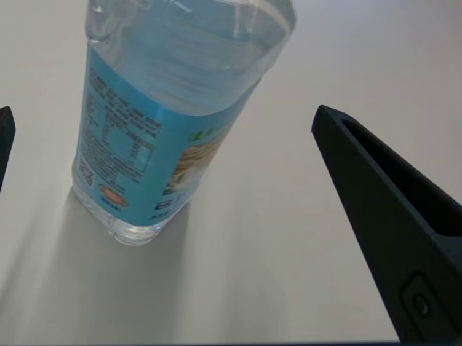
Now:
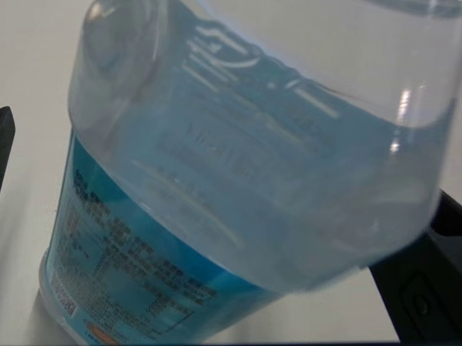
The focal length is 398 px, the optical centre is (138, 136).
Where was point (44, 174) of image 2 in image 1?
[78, 117]
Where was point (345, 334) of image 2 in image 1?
[305, 242]
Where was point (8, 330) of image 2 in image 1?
[49, 214]
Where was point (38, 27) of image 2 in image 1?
[77, 10]
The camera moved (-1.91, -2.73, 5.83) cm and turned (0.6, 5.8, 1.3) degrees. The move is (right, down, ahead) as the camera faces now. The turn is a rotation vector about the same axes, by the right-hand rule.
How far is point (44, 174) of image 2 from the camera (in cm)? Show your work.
Same point in image 1: (78, 117)
Lens distortion: small
Corrected for the turn = (78, 117) rotated by (-0.6, -5.8, -1.3) degrees = (36, 123)
Disparity in y = 123 - 174 = -51 px
Pixels from centre = 123 - 136 = -13 px
Depth = (focal length × move down - pixels from centre × move ahead) / disparity = (398 × (-2.73) - (-13) × 5.83) / (-51) = (-1086.54 - (-75.79)) / (-51) = -1010.75 / (-51) = 19.8 cm
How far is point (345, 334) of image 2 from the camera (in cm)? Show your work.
Same point in image 1: (305, 242)
Lens distortion: small
Corrected for the turn = (305, 242) rotated by (-0.6, -5.8, -1.3) degrees = (262, 239)
Disparity in y = 239 - 334 = -95 px
Pixels from centre = 239 - 136 = 103 px
Depth = (focal length × move down - pixels from centre × move ahead) / disparity = (398 × (-2.73) - 103 × 5.83) / (-95) = (-1086.54 - 600.49) / (-95) = -1687.03 / (-95) = 17.8 cm
